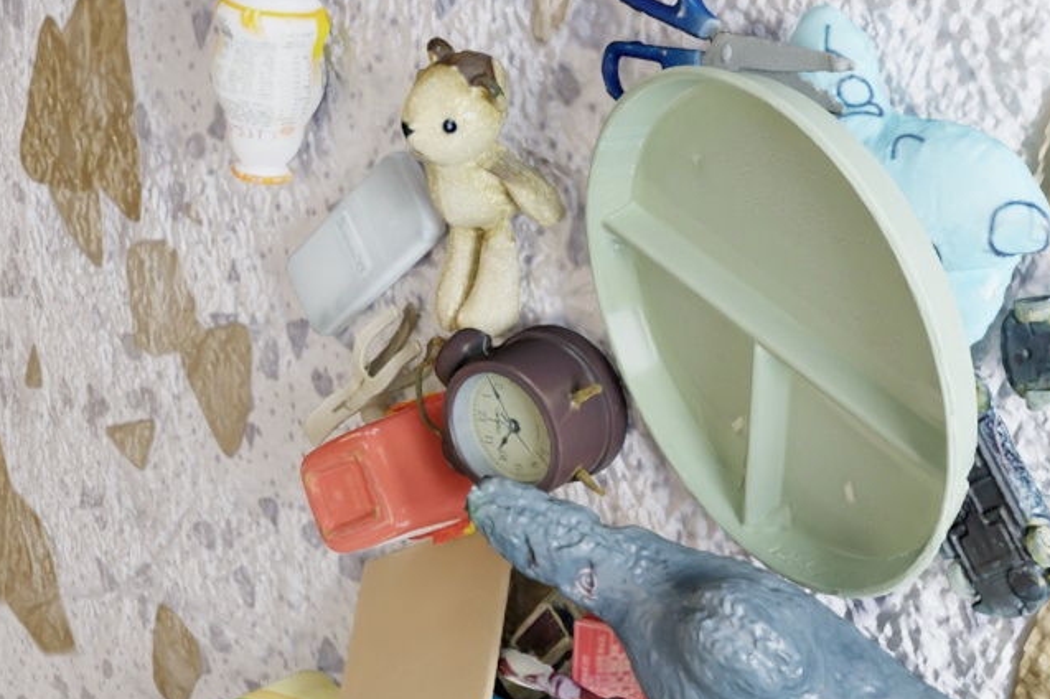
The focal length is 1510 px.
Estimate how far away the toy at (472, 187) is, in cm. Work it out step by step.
Opposite edges: (440, 37), (495, 337)
True size ≈ 15.2 cm
Apparent size = sqrt((495 - 440)^2 + (337 - 37)^2) = 305 px
Distance = focal length * true size / apparent size = 1510 * 15.2 / 305 = 75.3 cm
